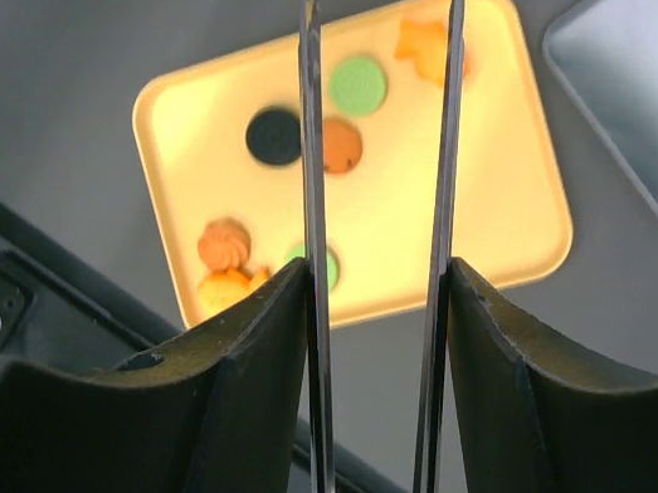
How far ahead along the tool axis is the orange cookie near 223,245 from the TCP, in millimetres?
I'd say 138 mm.
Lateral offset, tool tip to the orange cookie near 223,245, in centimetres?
For the orange cookie near 223,245: 12.5 cm to the left.
